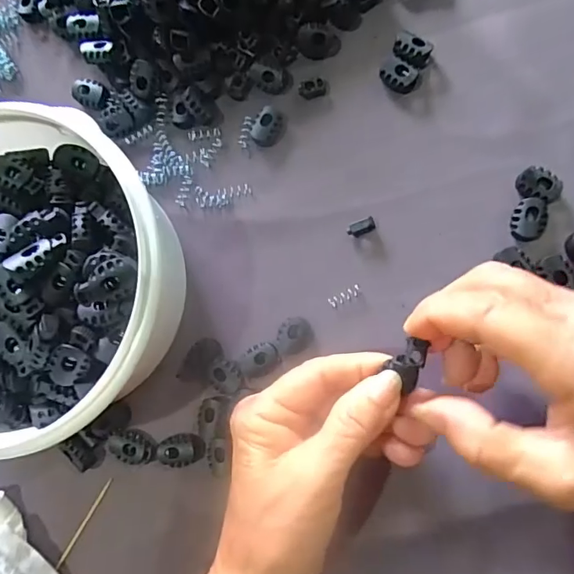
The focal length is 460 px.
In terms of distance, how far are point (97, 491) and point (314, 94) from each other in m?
0.27

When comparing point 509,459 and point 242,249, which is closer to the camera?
point 509,459

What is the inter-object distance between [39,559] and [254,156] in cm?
26.5

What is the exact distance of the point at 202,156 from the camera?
28.3cm

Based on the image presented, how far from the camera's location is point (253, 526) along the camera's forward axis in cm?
19.2

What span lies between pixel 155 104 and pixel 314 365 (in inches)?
7.37

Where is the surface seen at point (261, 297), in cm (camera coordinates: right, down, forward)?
(-1.5, 0.6, 27.1)

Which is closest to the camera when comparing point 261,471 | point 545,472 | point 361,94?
point 545,472

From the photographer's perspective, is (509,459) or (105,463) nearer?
(509,459)

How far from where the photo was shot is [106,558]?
0.893 ft

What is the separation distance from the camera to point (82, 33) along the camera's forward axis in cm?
28.4

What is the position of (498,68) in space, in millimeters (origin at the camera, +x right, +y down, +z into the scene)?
(120, -124, 264)

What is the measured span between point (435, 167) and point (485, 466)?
162mm

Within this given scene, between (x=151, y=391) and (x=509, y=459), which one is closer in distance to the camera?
(x=509, y=459)

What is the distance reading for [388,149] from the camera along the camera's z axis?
26.7cm

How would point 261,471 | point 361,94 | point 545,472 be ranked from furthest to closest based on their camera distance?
point 361,94
point 261,471
point 545,472

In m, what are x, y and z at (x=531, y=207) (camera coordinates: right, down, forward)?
(0.129, -0.042, 0.246)

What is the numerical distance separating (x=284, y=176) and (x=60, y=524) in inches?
9.79

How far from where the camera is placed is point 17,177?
0.24 meters

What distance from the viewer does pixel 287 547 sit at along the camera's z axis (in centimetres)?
18.4

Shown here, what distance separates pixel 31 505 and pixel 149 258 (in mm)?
189

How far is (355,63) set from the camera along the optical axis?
27.6 cm

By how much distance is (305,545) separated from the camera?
0.19 metres
